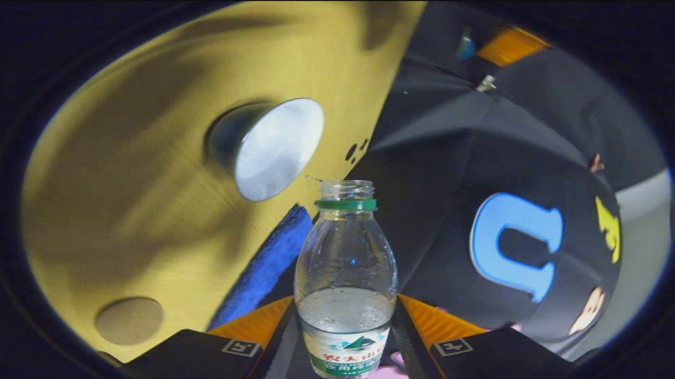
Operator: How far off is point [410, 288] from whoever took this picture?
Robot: Point [410, 288] sits about 515 mm away.
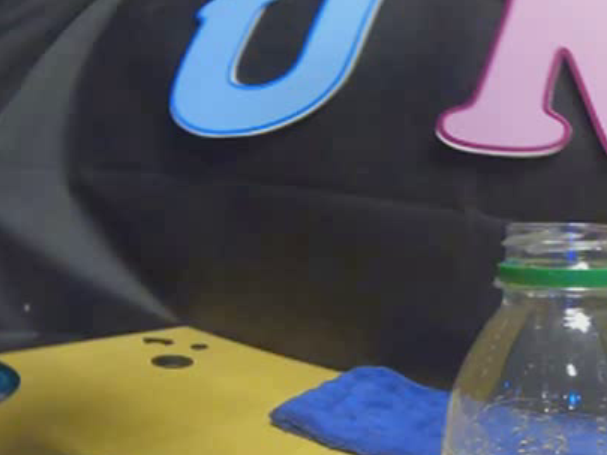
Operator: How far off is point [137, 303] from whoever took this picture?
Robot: Point [137, 303] sits about 768 mm away.
